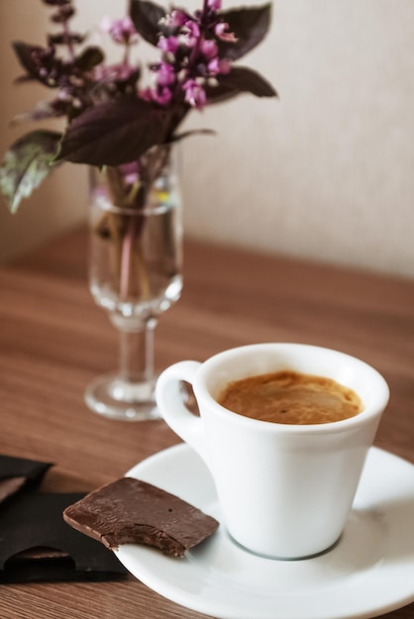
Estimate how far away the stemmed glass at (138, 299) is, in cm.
55.2
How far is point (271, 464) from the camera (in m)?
0.433
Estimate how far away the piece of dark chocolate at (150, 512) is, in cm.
43.6
